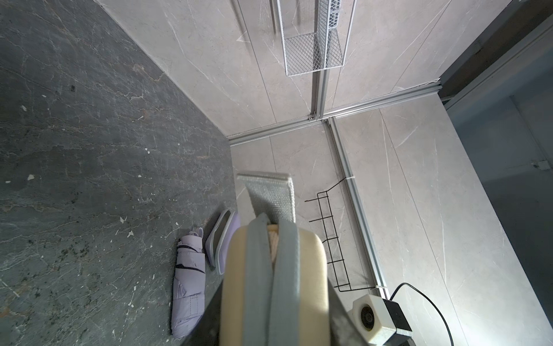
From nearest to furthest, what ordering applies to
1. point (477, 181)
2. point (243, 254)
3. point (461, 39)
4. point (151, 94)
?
point (243, 254), point (151, 94), point (461, 39), point (477, 181)

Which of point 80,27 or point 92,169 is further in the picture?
point 80,27

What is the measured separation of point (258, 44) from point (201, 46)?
5.52 inches

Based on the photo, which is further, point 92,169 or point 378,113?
point 378,113

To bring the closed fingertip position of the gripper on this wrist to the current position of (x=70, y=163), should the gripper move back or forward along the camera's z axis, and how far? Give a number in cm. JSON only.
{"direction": "forward", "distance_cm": 14.0}

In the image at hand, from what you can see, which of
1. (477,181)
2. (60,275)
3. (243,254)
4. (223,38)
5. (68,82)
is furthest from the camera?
(477,181)

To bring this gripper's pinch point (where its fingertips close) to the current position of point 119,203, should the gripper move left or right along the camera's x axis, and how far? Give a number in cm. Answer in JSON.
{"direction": "left", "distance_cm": 23.2}

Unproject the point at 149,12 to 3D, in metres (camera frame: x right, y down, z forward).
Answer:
(-0.244, -0.276, 0.372)

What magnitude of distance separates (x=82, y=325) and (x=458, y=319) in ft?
3.171

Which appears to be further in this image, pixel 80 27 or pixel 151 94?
pixel 151 94

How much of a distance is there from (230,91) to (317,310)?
0.641 m

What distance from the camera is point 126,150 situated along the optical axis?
1.052 feet

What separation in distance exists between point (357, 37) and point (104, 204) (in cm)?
66.0

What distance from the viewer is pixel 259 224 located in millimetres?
83

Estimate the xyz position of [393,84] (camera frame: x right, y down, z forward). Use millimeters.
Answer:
(478, -308, 788)

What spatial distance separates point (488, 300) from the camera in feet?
2.084

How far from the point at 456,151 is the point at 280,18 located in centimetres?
85.9

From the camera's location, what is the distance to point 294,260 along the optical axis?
72 millimetres

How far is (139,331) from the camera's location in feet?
0.904

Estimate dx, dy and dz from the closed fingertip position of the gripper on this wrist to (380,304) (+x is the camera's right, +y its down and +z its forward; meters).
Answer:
(0.110, 0.086, 0.107)

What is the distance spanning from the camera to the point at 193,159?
20.63 inches

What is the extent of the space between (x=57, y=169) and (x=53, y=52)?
141mm

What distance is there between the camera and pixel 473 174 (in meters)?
0.736

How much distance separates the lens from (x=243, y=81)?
599 millimetres

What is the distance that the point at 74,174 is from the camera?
0.237 m

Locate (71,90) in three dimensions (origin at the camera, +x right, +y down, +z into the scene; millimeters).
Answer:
(-269, -91, 253)

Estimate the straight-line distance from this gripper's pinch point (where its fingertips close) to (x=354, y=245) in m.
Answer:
0.751
